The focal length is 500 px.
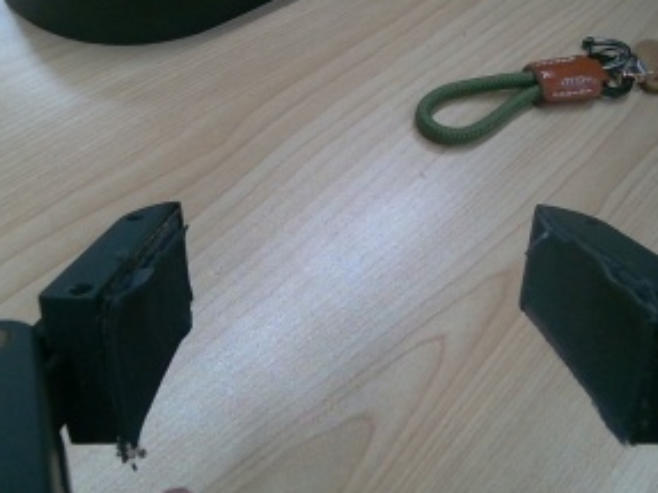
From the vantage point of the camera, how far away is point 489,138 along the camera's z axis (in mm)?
230

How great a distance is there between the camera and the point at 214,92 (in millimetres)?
229

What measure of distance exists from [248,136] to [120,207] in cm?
6.2

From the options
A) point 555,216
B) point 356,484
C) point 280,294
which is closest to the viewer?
point 555,216

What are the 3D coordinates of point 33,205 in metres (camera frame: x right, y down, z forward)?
(-0.116, -0.016, 0.193)

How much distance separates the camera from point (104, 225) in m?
0.191

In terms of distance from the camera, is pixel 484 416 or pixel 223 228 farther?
pixel 223 228

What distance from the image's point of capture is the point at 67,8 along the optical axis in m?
0.225

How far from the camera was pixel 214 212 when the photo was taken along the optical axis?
0.651 ft

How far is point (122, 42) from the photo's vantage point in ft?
0.782

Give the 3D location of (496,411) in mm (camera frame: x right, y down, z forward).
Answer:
(57, 56, 169)

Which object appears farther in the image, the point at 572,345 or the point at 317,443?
the point at 317,443

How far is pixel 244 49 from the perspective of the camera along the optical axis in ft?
0.804

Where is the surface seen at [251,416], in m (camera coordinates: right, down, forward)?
(-0.025, 0.055, 0.162)

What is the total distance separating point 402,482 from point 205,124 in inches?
6.41

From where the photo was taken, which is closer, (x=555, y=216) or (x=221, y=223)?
(x=555, y=216)

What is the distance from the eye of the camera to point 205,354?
17.0cm

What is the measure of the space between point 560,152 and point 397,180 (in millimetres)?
80

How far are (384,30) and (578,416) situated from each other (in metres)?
0.202

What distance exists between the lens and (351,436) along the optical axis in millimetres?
161

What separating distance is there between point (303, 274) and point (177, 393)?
61 millimetres

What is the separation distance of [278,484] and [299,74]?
17.9 cm

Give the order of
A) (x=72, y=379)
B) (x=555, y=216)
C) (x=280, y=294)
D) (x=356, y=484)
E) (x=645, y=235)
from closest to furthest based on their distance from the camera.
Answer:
(x=72, y=379), (x=555, y=216), (x=356, y=484), (x=280, y=294), (x=645, y=235)
